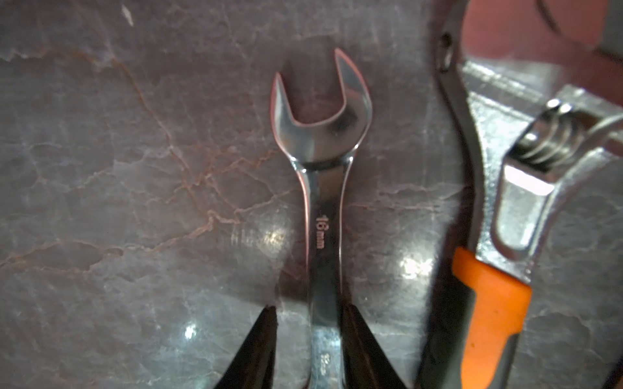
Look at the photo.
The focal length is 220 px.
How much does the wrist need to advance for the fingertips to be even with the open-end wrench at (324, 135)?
1 centimetre

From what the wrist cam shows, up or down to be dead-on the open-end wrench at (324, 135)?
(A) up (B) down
A

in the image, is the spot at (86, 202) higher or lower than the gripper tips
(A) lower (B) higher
B

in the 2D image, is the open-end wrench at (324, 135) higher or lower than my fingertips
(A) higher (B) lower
A

